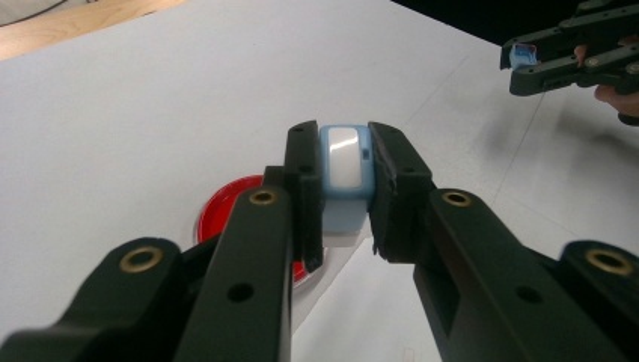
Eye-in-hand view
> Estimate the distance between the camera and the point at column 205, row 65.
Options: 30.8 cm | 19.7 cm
30.8 cm
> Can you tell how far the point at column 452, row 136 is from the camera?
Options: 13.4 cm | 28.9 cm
28.9 cm
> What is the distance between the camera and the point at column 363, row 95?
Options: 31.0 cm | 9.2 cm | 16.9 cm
31.0 cm
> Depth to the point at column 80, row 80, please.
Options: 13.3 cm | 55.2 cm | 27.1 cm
27.1 cm
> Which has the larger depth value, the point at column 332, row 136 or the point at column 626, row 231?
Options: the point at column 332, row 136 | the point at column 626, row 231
the point at column 626, row 231
